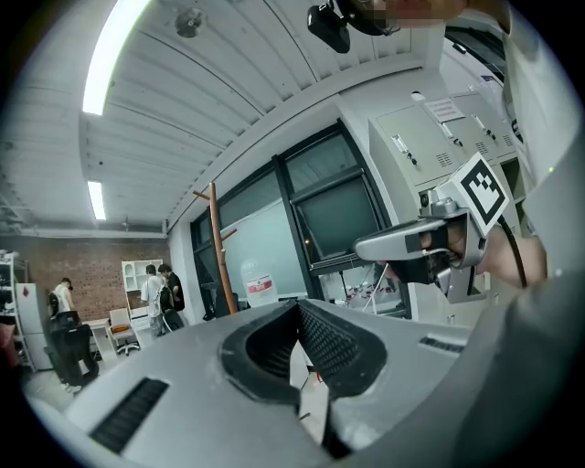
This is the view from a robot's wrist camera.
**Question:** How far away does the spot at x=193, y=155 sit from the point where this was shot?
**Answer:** 1.542 m

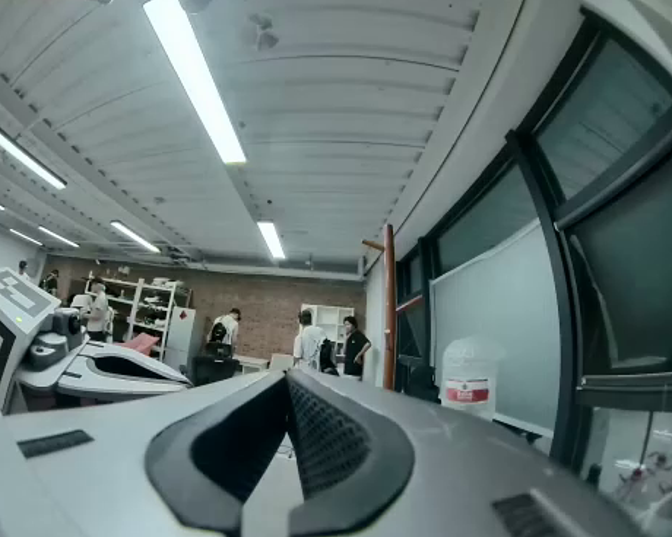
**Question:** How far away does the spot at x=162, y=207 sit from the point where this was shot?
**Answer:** 2.622 m

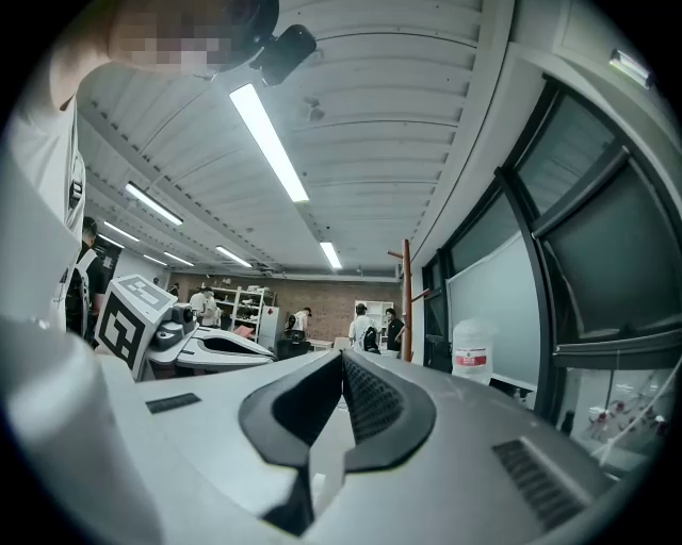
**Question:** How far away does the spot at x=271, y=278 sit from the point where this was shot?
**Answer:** 5.049 m

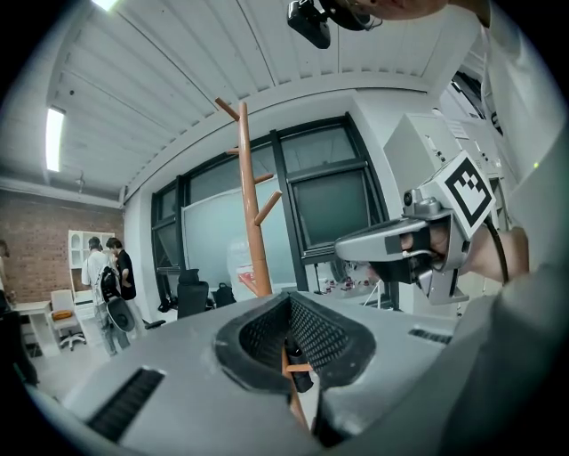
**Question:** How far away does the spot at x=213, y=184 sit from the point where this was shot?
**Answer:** 1.804 m

